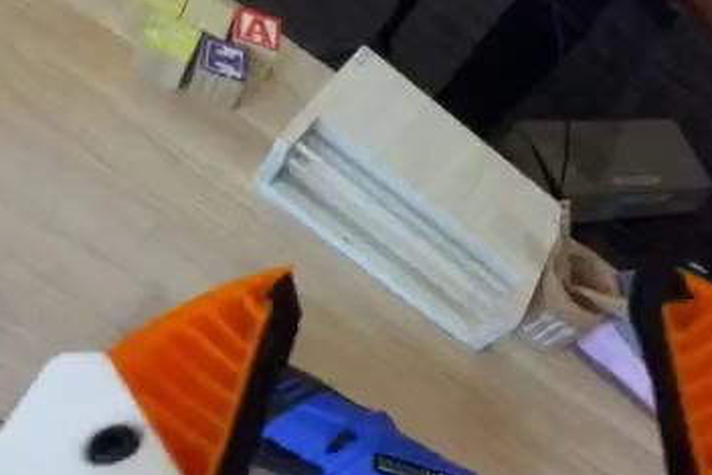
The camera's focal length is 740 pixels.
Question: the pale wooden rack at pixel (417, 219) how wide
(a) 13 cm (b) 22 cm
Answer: a

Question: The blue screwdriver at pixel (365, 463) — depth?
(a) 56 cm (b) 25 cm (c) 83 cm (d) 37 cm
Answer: d

